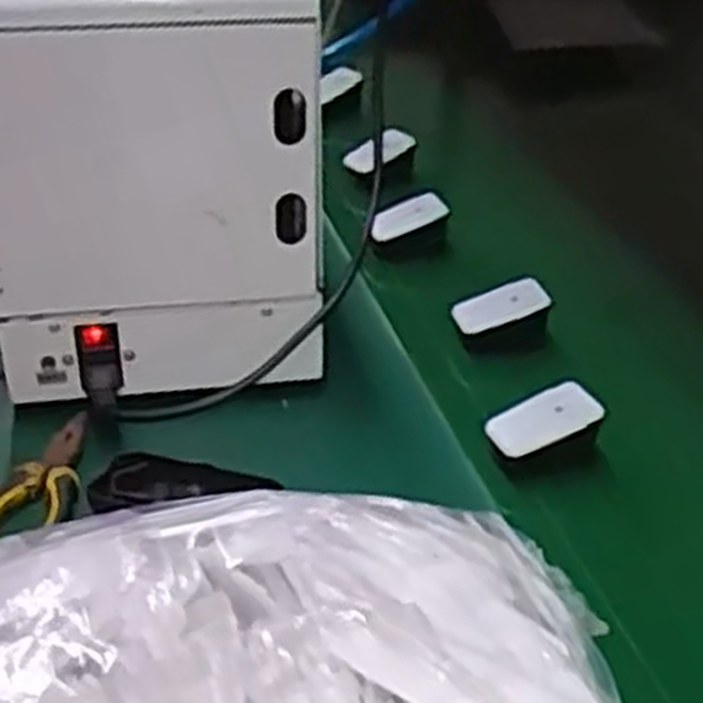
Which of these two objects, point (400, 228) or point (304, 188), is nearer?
point (304, 188)

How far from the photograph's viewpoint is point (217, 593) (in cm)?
49.9

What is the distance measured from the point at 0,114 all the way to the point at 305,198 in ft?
0.615

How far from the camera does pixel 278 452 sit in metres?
0.721

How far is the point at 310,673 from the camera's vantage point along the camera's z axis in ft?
1.471

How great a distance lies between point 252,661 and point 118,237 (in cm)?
37.9

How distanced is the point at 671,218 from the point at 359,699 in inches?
58.44

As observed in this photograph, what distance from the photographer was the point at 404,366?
2.372 feet

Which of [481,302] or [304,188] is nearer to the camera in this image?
[304,188]

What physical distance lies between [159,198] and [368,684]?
36.6 cm

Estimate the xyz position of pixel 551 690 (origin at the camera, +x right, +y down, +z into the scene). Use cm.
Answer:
(7.8, 13.2, 43.0)

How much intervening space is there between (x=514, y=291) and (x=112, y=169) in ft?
1.039

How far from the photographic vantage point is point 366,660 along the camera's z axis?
441 mm

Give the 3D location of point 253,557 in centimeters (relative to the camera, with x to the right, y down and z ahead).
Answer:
(-4.4, 9.2, 49.9)

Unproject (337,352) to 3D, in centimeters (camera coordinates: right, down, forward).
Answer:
(-0.9, 0.1, 74.8)

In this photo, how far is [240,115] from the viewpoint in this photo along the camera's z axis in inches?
27.08

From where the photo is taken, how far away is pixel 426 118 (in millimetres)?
1908

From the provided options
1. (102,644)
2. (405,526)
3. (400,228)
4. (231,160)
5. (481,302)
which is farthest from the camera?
(400,228)

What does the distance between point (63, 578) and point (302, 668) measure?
0.121m

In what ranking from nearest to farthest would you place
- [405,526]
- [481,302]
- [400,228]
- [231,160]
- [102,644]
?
[102,644], [405,526], [231,160], [481,302], [400,228]

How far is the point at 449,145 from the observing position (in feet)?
6.479

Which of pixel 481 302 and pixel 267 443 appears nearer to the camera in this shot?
pixel 267 443

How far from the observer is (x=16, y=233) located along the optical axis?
2.295ft
